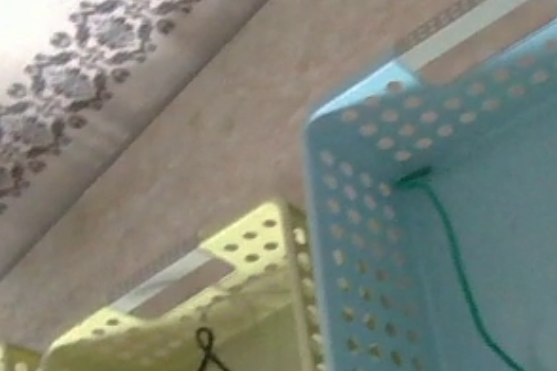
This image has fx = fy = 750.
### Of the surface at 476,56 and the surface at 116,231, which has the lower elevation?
the surface at 116,231

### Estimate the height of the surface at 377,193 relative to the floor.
1.2 in

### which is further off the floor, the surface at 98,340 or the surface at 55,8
the surface at 55,8

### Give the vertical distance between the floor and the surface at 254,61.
0.0 in

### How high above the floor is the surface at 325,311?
3.3 in

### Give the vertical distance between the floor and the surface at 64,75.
3.0 in

